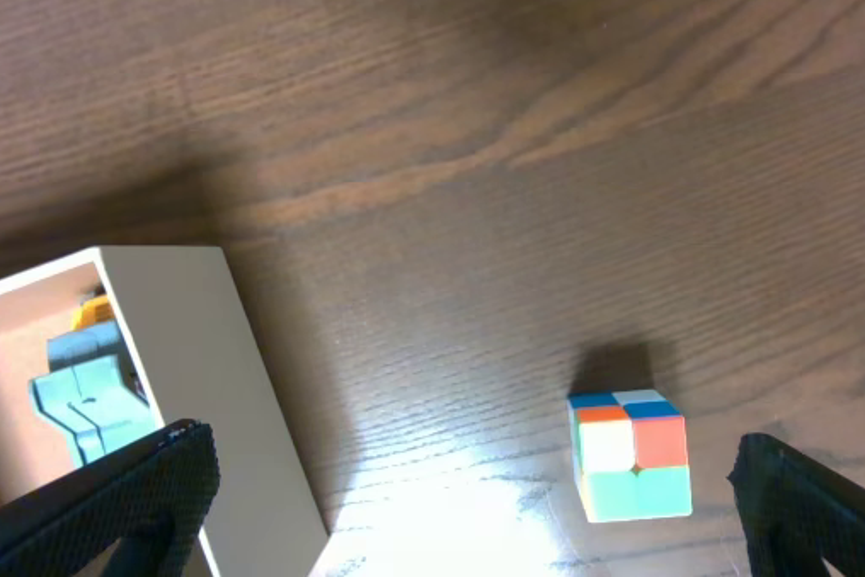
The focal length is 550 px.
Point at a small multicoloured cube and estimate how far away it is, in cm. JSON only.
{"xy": [629, 431], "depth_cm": 26.3}
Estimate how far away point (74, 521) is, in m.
0.07
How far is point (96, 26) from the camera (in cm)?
32.4
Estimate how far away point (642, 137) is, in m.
0.31
